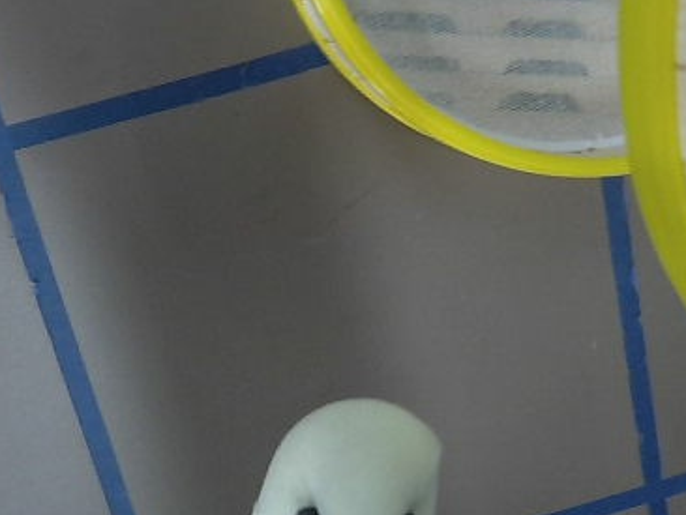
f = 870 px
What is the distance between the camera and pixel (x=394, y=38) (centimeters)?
32
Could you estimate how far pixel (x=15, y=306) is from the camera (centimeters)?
34
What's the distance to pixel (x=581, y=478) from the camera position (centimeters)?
41
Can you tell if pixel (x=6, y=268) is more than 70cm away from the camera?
no
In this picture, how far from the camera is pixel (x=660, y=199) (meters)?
0.15
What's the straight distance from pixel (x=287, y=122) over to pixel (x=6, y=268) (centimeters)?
13
